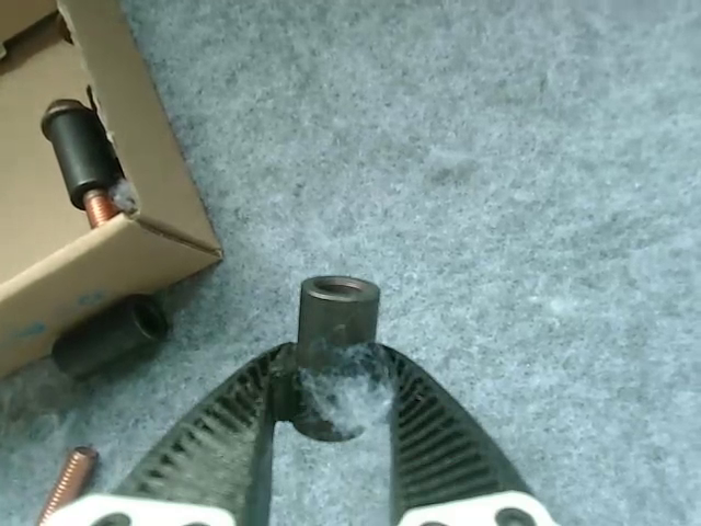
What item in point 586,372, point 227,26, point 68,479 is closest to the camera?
point 586,372

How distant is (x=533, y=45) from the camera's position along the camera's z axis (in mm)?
168

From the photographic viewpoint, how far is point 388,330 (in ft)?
0.53

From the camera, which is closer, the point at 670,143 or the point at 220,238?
the point at 670,143

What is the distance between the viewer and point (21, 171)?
20.5 cm

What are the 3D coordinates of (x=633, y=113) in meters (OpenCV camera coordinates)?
(0.086, -0.048, 0.157)

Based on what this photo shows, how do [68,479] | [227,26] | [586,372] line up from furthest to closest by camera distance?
[227,26] > [68,479] > [586,372]

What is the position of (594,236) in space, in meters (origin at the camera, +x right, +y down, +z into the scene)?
(0.072, -0.009, 0.154)

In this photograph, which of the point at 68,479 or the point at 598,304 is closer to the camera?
the point at 598,304

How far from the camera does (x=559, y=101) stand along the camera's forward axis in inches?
6.42

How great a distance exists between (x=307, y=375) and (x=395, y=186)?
8.5 centimetres

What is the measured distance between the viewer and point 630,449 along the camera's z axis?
142 millimetres

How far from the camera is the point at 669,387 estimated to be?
0.14 meters

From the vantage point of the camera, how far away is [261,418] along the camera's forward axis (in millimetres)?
97

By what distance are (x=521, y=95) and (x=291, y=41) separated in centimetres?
8.8

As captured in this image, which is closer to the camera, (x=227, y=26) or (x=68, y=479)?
(x=68, y=479)

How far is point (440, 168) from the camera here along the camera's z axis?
16.8 centimetres

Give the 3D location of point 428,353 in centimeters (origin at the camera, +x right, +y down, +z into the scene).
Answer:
(2.1, 2.9, 15.8)

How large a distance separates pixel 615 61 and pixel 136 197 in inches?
6.06

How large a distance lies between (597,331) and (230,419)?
11.0 cm

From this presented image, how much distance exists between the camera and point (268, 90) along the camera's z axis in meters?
0.19

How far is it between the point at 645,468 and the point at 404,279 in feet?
0.29

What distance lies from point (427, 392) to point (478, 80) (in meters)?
0.11
